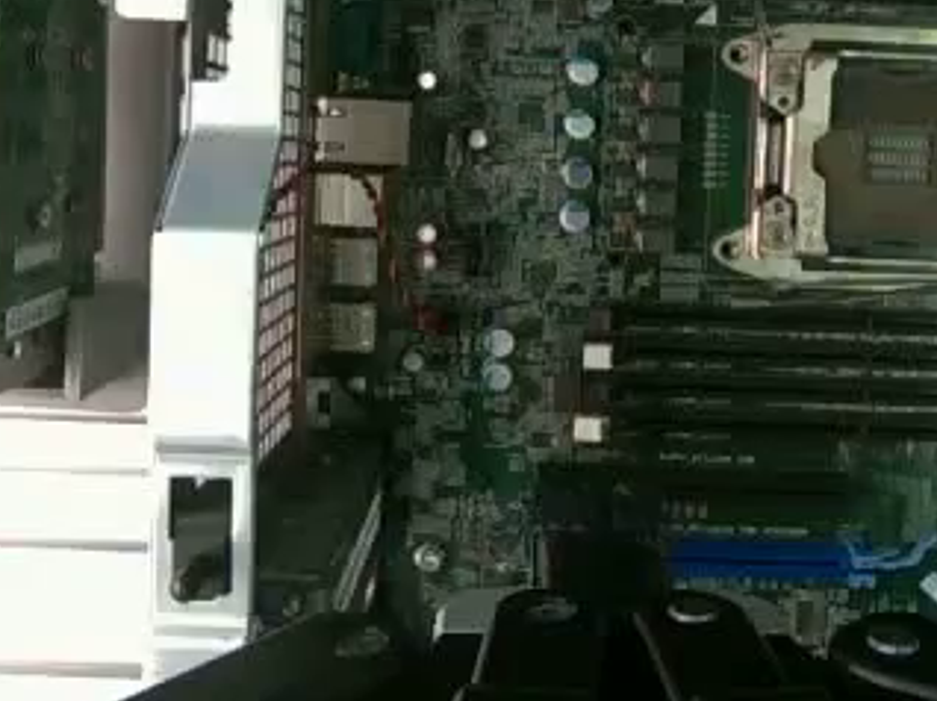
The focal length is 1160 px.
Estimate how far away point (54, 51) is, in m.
0.30
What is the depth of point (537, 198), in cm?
33.5
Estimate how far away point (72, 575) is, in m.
0.35
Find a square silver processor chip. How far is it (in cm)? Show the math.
Position in the image: (900, 136)
Edge pixels: (889, 291), (901, 26)
Span in pixels = sqrt((901 - 889)^2 + (291 - 26)^2) = 265 px
True span: about 7.6 cm
Depth = focal length * true span / span in pixels = 1160 * 7.6 / 265 = 33.3 cm
